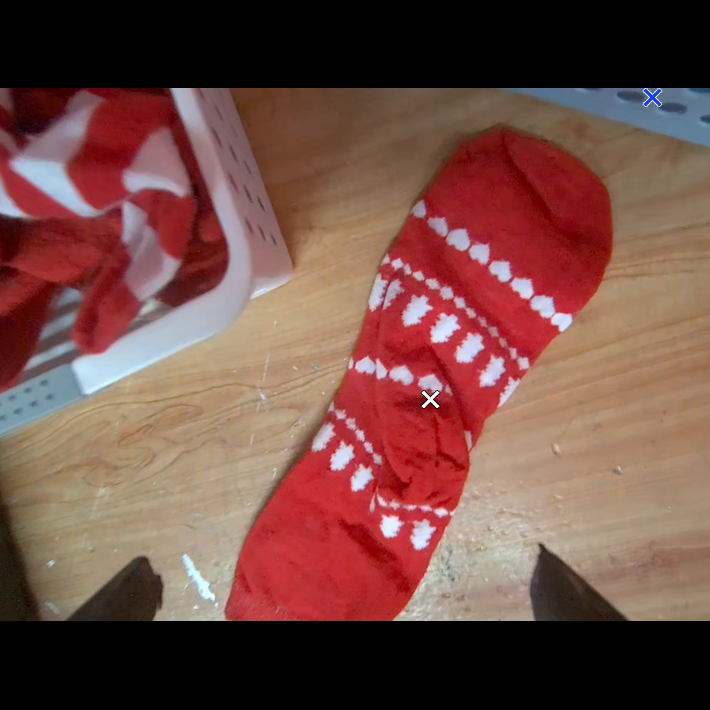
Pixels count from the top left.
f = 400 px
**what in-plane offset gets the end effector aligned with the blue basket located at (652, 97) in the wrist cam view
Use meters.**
right by 0.106 metres / up by 0.100 metres

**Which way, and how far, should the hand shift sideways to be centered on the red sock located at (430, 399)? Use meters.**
right by 0.036 metres

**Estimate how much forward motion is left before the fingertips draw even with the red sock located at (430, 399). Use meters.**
approximately 0.084 metres

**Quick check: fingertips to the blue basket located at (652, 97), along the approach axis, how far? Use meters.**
approximately 0.099 metres

